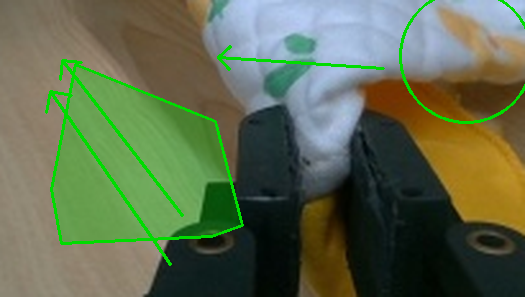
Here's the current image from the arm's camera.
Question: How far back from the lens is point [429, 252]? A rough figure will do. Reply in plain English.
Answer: 8 cm from the camera.

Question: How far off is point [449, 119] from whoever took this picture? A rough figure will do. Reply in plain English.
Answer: Roughly 14 cm.

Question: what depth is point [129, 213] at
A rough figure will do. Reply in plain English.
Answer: About 18 cm.

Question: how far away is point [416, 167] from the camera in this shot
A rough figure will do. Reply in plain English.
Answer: Looks like 8 cm.

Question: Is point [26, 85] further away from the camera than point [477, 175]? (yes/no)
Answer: Yes.

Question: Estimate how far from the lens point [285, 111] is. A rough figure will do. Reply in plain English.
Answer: 11 cm or so.

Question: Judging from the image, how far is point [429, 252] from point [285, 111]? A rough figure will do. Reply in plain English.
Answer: It comes to 4 cm.

